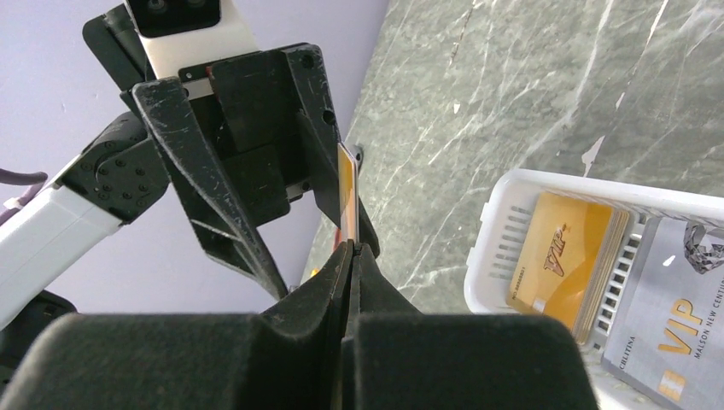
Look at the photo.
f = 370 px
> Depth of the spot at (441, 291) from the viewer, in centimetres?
36.2cm
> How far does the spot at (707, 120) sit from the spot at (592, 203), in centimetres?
6.9cm
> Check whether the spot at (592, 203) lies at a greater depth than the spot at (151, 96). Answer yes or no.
yes
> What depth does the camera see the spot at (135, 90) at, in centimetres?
16.9cm
